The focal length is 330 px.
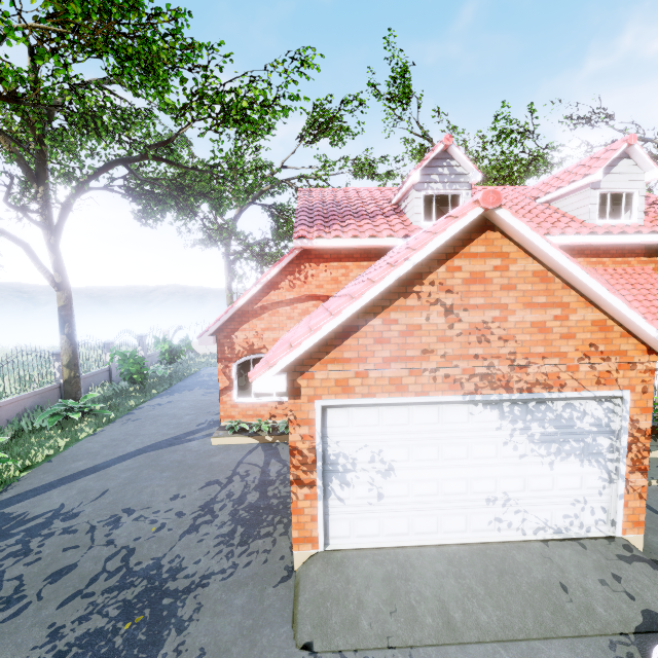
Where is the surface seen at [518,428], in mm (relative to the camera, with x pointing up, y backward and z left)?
(-1663, -5516, -3180)

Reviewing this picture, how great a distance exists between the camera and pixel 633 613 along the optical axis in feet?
15.0

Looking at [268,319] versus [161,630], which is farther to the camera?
[268,319]

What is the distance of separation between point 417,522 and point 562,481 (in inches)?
102

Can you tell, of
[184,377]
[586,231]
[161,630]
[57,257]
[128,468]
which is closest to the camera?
[161,630]

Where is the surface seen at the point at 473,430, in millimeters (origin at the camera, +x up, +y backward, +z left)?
(-1688, -5484, -2408)

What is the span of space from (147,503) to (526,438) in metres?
7.92

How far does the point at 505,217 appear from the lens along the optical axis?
4785 millimetres

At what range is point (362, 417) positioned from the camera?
5.39 meters

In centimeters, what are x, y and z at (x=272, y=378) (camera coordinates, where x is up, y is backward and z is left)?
(-74, -486, 83)

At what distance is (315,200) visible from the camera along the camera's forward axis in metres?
13.4

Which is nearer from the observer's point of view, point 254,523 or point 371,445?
point 371,445

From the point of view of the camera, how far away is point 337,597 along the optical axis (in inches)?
187

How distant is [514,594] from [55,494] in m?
9.72

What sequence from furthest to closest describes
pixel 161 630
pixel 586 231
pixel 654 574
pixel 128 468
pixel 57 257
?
pixel 57 257, pixel 586 231, pixel 128 468, pixel 654 574, pixel 161 630

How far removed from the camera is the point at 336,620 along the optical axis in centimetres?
451

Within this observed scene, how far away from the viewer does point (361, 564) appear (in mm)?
5199

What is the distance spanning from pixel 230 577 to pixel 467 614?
3614 mm

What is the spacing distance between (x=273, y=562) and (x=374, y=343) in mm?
4155

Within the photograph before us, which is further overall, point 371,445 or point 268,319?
point 268,319

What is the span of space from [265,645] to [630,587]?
5.31 m

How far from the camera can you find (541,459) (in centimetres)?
558

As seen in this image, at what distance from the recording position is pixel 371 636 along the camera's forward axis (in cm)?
434
